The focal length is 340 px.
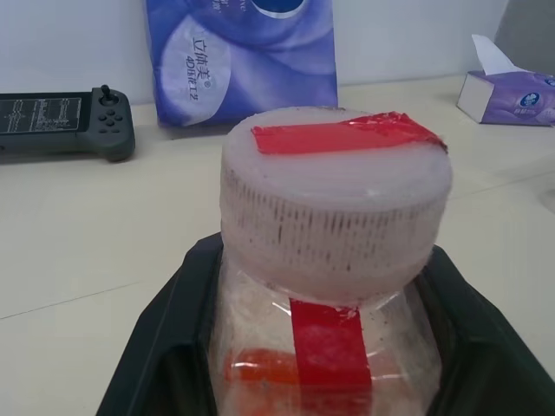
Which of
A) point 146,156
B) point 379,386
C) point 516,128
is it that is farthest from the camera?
point 516,128

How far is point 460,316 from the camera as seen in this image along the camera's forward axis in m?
0.062

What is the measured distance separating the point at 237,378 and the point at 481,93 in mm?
612

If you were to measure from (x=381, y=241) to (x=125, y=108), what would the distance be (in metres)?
0.398

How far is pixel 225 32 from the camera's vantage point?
407 millimetres

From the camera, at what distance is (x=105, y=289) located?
230 mm

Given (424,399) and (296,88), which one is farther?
(296,88)

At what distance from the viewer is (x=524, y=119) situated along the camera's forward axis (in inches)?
20.90

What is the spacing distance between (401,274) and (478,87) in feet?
1.983

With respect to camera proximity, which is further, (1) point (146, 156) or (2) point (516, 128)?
(2) point (516, 128)

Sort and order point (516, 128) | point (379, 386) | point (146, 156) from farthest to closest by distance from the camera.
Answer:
point (516, 128), point (146, 156), point (379, 386)

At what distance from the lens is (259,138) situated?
6.6cm

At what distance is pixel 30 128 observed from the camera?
35.8 cm

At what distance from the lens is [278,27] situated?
42.8cm

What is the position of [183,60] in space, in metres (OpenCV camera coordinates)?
(-0.113, -0.172, 0.394)

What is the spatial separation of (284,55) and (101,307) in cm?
35.7

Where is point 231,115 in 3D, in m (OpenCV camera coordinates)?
(-0.060, -0.114, 0.422)

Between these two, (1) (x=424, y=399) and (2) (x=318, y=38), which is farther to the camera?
(2) (x=318, y=38)

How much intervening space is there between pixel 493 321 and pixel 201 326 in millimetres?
53

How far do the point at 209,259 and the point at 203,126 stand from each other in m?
0.403

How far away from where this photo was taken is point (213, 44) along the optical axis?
0.404m

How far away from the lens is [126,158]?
1.239 feet

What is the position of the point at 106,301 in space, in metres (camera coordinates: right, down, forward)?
(-0.114, 0.061, 0.223)
